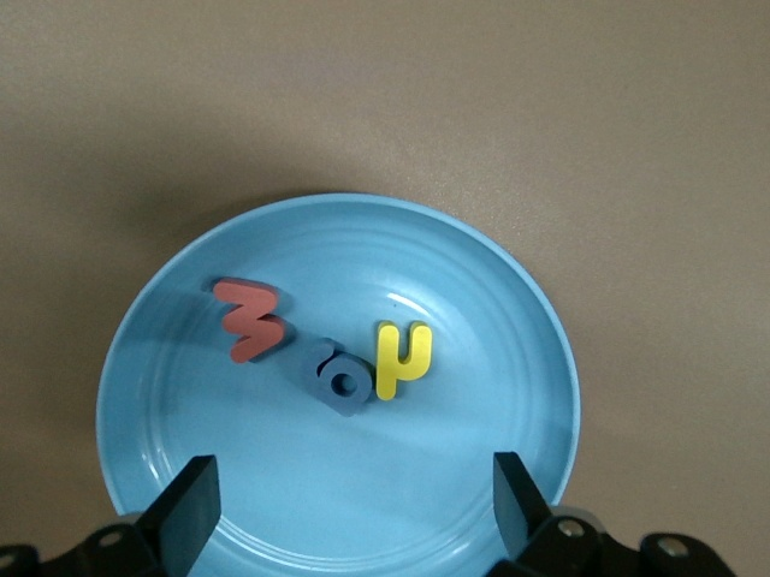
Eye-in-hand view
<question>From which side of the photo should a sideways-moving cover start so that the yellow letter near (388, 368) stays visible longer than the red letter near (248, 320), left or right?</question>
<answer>left</answer>
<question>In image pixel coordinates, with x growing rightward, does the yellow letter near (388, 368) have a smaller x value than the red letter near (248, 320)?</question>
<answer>no</answer>
